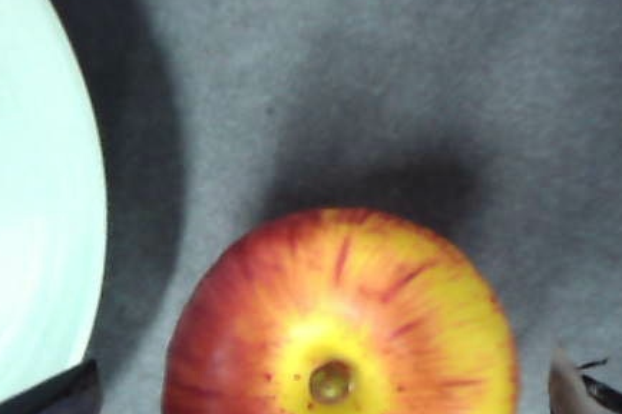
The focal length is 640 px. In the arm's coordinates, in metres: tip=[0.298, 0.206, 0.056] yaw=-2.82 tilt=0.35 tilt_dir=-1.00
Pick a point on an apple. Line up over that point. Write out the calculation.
Apple: at (341, 370)
Spot straight below the gripper: (331, 379)
Offset right in the picture: about 0.003 m
Offset up in the picture: about 0.005 m
Picture right, in the arm's axes = (cos(yaw), sin(yaw)) = (cos(-2.82), sin(-2.82)) = (-0.949, -0.316)
Picture up, in the arm's axes = (-sin(yaw), cos(yaw)) = (0.316, -0.949)
Move = offset right * picture right + offset up * picture up = 0.003 * (-0.949, -0.316) + 0.005 * (0.316, -0.949) = (-0.001, -0.006) m
Target = tip + move = (0.298, 0.206) + (-0.001, -0.006) = (0.297, 0.200) m
Length of the move = sqrt((-0.001)^2 + (-0.006)^2) = 0.006 m
Lined up before moving (within 0.02 m)? 0.006 < 0.02, so yes
